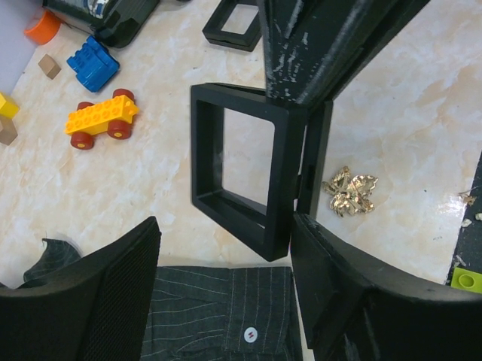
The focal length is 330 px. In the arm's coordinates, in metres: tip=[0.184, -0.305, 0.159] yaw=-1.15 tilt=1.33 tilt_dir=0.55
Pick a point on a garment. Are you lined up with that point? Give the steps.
Garment: pixel (210, 302)
Going straight down, the gripper lands at: (239, 229)
Gap right in the picture ~ -0.084 m
Gap up in the picture ~ -0.024 m
Picture right, in the arm's axes = (cos(yaw), sin(yaw)) = (cos(-1.15), sin(-1.15)) = (0.408, -0.913)
Picture up, in the arm's axes = (-sin(yaw), cos(yaw)) = (0.913, 0.408)
Move = gap right * picture right + gap up * picture up = -0.084 * (0.408, -0.913) + (-0.024) * (0.913, 0.408) = (-0.056, 0.067) m
New position = tip + move = (0.184, -0.305) + (-0.056, 0.067) = (0.128, -0.238) m
Distance to move = sqrt((-0.056)**2 + 0.067**2) = 0.087 m
Lined up (within 0.02 m)? 0.087 >= 0.02, so no
